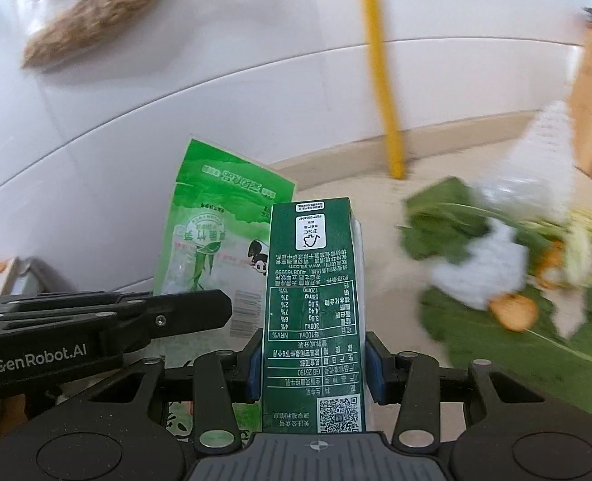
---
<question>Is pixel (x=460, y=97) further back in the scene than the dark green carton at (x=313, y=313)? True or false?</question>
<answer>True.</answer>
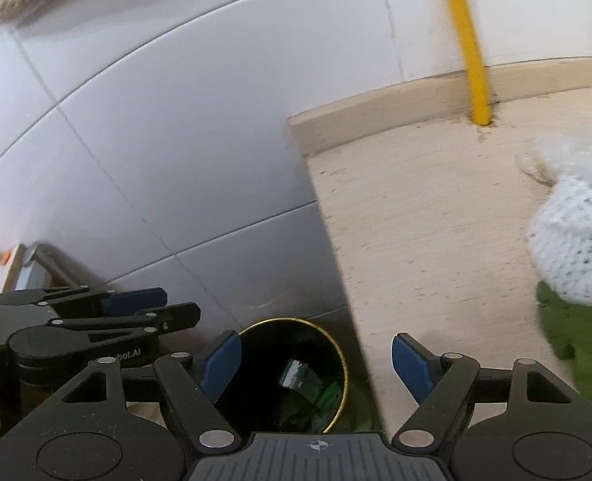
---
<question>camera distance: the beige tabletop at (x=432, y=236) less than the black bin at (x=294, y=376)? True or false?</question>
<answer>True.</answer>
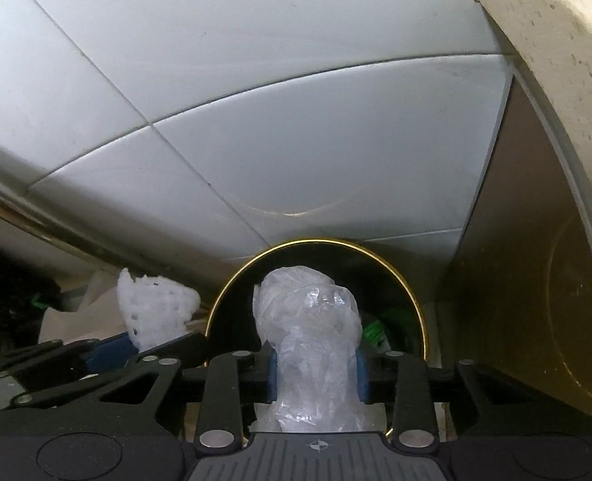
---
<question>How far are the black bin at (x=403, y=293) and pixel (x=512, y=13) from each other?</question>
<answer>26.8 centimetres.</answer>
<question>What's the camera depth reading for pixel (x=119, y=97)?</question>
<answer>18.2 centimetres.</answer>
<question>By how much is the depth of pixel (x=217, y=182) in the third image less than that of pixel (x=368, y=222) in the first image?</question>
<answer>10.0 centimetres.</answer>
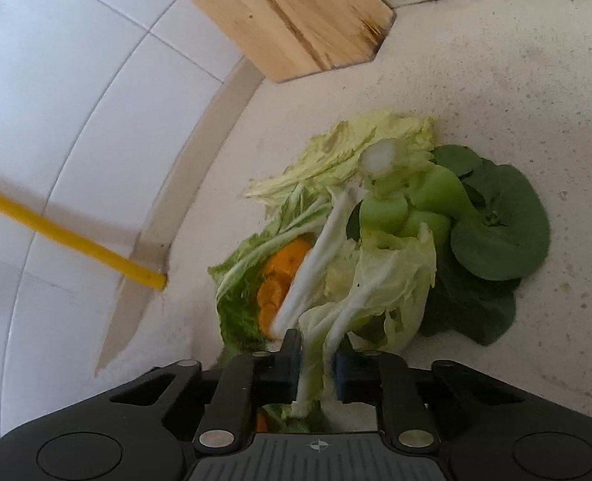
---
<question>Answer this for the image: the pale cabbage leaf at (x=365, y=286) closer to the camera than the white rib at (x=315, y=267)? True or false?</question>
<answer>True.</answer>
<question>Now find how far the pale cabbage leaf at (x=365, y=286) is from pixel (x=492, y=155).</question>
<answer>11.4 centimetres.</answer>
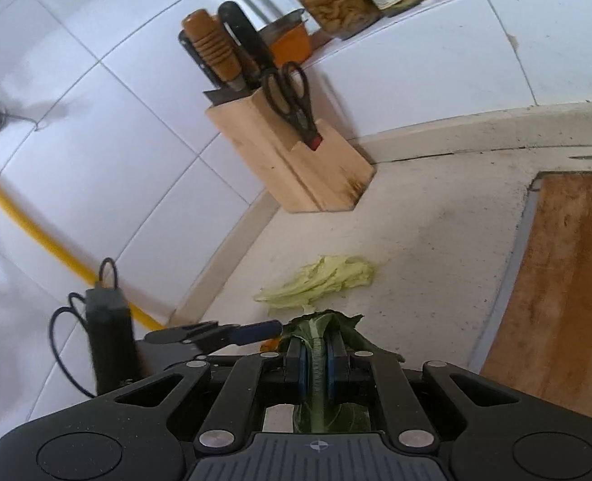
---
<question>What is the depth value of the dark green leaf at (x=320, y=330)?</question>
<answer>11.2 centimetres.</answer>
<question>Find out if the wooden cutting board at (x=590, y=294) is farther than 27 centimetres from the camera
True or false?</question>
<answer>False.</answer>
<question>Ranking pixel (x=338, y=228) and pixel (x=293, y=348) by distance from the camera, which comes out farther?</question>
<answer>Pixel (x=338, y=228).</answer>
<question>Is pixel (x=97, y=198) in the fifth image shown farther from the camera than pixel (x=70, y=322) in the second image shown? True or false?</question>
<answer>True.</answer>
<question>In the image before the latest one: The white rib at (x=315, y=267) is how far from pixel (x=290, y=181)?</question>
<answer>9.8 centimetres.</answer>
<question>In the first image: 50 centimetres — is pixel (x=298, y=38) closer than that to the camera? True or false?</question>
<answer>True.</answer>
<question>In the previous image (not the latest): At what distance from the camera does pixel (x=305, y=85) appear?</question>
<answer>34.2 centimetres.</answer>
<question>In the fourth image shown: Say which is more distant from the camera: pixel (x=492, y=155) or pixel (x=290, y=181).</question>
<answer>Pixel (x=290, y=181).</answer>
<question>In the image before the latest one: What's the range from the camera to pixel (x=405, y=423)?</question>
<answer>5.8 centimetres.</answer>
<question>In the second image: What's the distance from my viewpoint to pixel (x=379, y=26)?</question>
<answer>26.8 centimetres.</answer>
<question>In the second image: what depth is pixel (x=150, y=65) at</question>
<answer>26.4 centimetres.</answer>
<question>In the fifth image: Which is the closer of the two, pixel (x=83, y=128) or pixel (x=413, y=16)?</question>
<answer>Pixel (x=413, y=16).</answer>
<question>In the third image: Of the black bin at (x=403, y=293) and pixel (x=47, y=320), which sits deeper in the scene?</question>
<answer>Pixel (x=47, y=320).</answer>
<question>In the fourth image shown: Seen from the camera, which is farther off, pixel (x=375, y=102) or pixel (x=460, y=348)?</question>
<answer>Pixel (x=375, y=102).</answer>
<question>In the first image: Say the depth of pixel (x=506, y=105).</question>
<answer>44.4 centimetres.</answer>
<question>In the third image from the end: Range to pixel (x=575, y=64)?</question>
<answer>6.4 centimetres.</answer>
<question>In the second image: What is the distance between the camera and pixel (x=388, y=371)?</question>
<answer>18.2 centimetres.</answer>
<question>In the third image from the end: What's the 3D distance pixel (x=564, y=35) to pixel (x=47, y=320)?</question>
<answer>56.9 centimetres.</answer>
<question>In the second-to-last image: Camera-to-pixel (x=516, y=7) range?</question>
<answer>18.1 centimetres.</answer>
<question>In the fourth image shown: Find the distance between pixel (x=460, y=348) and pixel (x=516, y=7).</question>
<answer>26.5 centimetres.</answer>
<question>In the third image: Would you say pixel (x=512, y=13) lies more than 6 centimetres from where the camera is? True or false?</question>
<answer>True.</answer>
